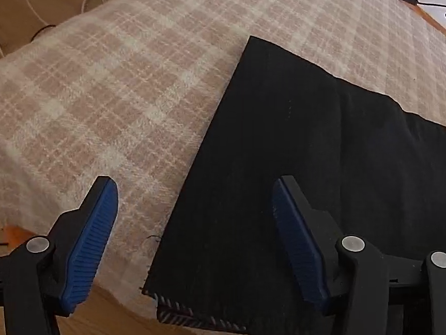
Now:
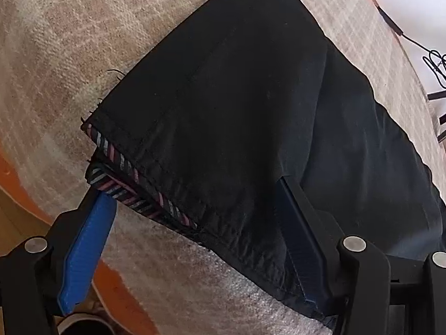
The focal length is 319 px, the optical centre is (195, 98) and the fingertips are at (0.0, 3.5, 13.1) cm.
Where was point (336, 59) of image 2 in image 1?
[351, 100]
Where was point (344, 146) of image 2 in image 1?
[378, 189]
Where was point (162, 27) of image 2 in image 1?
[178, 174]
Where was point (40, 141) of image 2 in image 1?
[121, 283]
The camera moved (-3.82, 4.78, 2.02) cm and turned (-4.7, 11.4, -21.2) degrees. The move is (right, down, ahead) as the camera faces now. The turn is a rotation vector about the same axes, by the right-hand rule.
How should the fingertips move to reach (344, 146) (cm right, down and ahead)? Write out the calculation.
Match in image 1: (378, 189)
Lens distortion: noticeable, but triangulation still works here
Corrected for the turn = (378, 189) rotated by (4.7, -11.4, 21.2) degrees = (264, 199)
Shift in x = 264 - 344 = -80 px
Pixels from centre = 264 - 195 = 69 px
Depth = (focal length * move right - pixels from centre * move ahead) / shift = (319 * (-3.82) - 69 * 2.02) / (-80) = (-1218.58 - 139.38) / (-80) = -1357.96 / (-80) = 17.0 cm
Right of the camera: about 8.7 cm
Down from the camera: about 2.8 cm
From the fingertips = (right, down, depth) - fingertips = (8.7, 2.8, 17.0) - (0.0, 3.5, 13.1) = (8.7, -0.7, 3.9) cm
Between the fingers? no
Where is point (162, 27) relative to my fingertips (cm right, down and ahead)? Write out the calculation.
Match in image 1: (178, 174)
Lens distortion: small
Corrected for the turn = (178, 174) rotated by (4.7, -11.4, 21.2) degrees = (92, 126)
Shift in y = 126 - 27 = 99 px
Pixels from centre = 126 - 98 = 28 px
Depth = (focal length * move down - pixels from centre * move ahead) / shift = (319 * 4.78 - 28 * 2.02) / 99 = (1524.82 - 56.56) / 99 = 1468.26 / 99 = 14.8 cm
Right of the camera = (x - centre x) * depth / focal length = (162 - 195) * 14.8 / 319 = -1.5 cm
Down from the camera = (y - centre y) * depth / focal length = (27 - 98) * 14.8 / 319 = -3.3 cm
From the fingertips = (right, down, depth) - fingertips = (-1.5, -3.3, 14.8) - (0.0, 3.5, 13.1) = (-1.5, -6.8, 1.7) cm
Between the fingers? no
